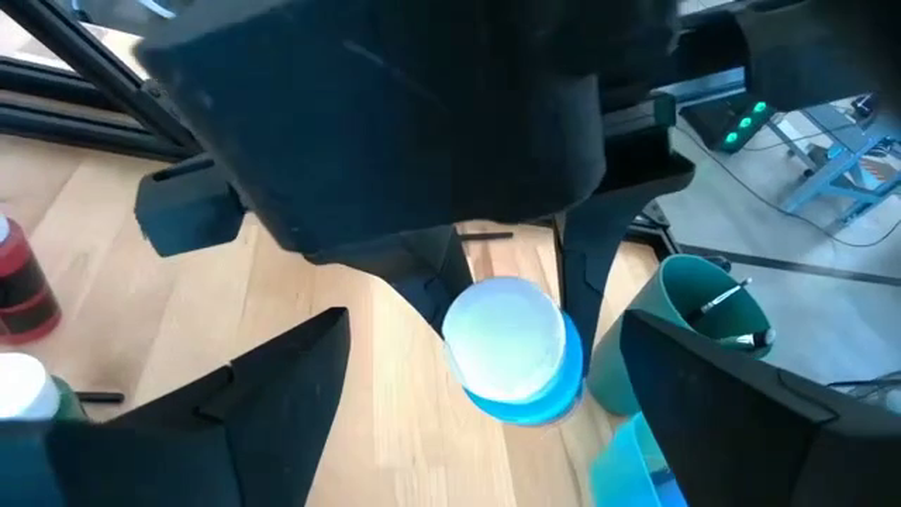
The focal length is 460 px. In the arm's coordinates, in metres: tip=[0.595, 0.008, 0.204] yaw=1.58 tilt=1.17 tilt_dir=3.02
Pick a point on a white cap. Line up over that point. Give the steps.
White cap: at (504, 328)
Going straight down, the gripper lands at: (492, 327)
Offset right in the picture ≈ -0.001 m
Offset up in the picture ≈ -0.007 m
Picture right, in the arm's axes = (cos(yaw), sin(yaw)) = (cos(1.58), sin(1.58)) = (-0.009, 1.000)
Picture up, in the arm's axes = (-sin(yaw), cos(yaw)) = (-1.000, -0.009)
Move = offset right · picture right + offset up · picture up = -0.001 · (-0.009, 1.000) + (-0.007) · (-1.000, -0.009) = (0.007, -0.001) m
Goal = tip + move = (0.595, 0.008) + (0.007, -0.001) = (0.602, 0.007) m
Length of the move = √(0.007² + (-0.001)²) = 0.007 m
Lined up already (within 0.02 m)? 0.007 < 0.02, so yes
